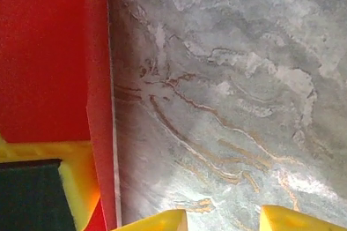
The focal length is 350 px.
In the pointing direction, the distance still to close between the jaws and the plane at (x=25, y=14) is 7.2cm.
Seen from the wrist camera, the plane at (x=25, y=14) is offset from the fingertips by 8.1cm left.
